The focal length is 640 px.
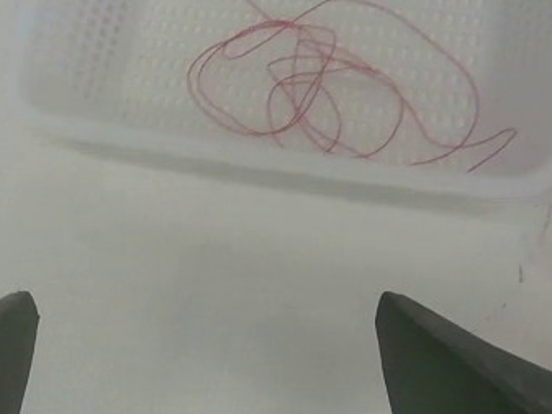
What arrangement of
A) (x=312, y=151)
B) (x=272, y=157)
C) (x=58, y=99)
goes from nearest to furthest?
(x=272, y=157) < (x=58, y=99) < (x=312, y=151)

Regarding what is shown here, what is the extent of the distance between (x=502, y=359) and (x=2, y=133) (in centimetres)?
49.9

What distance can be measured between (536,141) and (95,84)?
310 mm

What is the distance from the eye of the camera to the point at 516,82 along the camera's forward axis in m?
0.436

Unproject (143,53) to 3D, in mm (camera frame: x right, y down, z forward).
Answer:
(-107, -125, 513)

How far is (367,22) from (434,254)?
18.7 centimetres

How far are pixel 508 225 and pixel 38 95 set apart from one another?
33.7 centimetres

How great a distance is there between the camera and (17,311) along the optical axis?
0.131m

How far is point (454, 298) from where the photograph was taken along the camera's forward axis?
45.1cm

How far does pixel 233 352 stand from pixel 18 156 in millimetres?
241

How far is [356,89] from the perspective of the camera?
490mm

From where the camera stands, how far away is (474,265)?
45.6 cm

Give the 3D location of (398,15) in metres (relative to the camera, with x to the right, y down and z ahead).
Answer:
(0.094, -0.147, 0.504)

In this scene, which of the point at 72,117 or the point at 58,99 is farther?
the point at 58,99

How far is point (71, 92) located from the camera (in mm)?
456

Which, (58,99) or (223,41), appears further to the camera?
(223,41)

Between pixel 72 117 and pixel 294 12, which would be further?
pixel 294 12

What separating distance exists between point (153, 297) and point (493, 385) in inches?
15.62

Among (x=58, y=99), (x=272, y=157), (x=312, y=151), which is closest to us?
(x=272, y=157)

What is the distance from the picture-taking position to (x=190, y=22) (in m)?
0.517

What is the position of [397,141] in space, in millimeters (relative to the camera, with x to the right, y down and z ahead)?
(88, -48, 476)

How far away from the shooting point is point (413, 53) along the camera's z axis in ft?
1.623

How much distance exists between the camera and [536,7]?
0.432 metres
